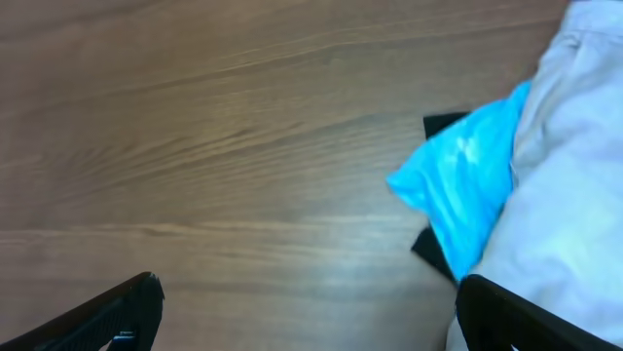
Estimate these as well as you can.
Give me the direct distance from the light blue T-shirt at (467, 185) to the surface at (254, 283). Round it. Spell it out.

Twenty-six centimetres

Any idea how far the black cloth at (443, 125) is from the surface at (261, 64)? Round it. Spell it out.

Twenty-five centimetres

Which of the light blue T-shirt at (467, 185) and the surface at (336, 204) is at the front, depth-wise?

The light blue T-shirt at (467, 185)

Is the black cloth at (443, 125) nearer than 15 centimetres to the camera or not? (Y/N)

N

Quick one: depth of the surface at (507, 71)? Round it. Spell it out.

Thirty-four centimetres

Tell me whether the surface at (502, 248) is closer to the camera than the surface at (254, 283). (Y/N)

Y

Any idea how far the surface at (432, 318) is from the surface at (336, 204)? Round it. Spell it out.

Fifteen centimetres

